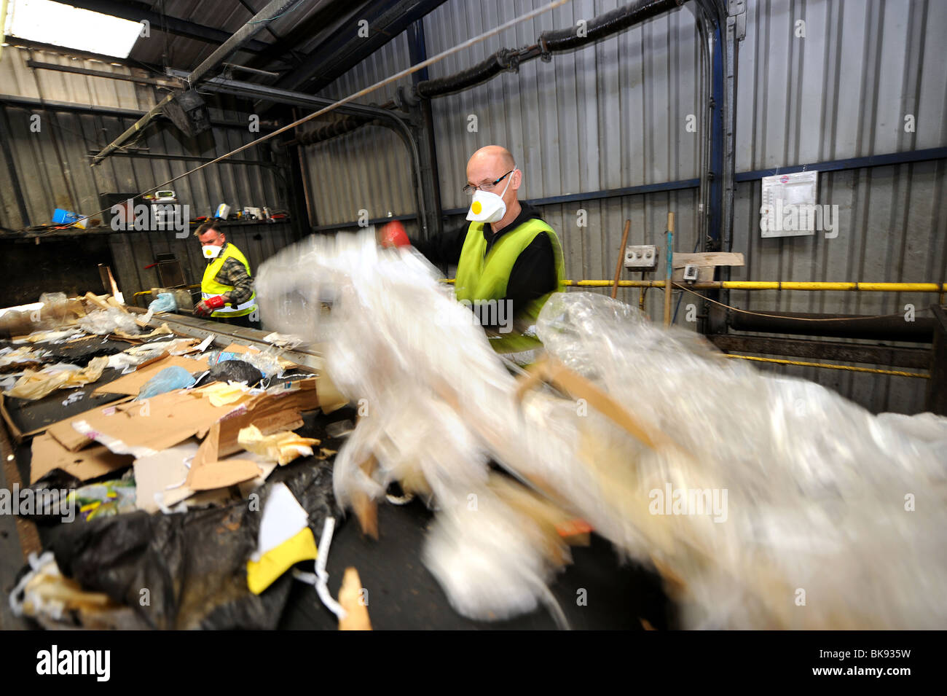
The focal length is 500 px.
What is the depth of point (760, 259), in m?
3.73
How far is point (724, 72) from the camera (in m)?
3.45
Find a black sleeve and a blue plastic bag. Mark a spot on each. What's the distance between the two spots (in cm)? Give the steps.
Black sleeve: at (529, 277), depth ~ 195.6 cm
Blue plastic bag: at (167, 382), depth ~ 187.3 cm
Gap across the image ~ 142.4 cm
Depth gap = 195.6 - 187.3 = 8.3 cm
Straight-line distance = sqrt(gap across the image**2 + depth gap**2) = sqrt(142.4**2 + 8.3**2) = 142.6 cm
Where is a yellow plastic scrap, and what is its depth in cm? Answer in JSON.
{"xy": [275, 444], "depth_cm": 138.0}
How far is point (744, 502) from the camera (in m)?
0.95
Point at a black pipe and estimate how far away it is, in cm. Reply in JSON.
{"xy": [835, 326], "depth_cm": 315.7}
